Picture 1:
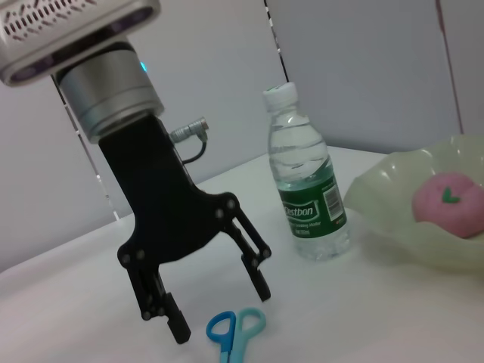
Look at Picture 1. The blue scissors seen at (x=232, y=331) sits 0.393 m from the camera.
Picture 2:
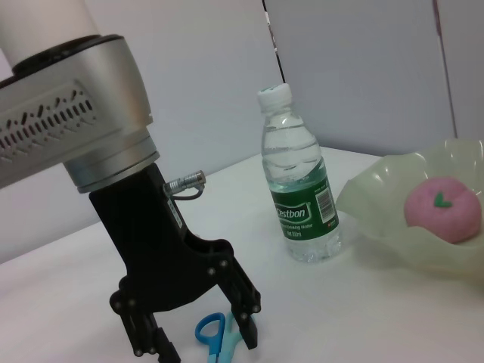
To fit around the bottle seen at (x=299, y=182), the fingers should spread 0.058 m.
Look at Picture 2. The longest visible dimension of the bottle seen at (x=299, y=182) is 0.177 m.
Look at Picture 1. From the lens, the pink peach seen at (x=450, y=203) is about 0.415 m away.
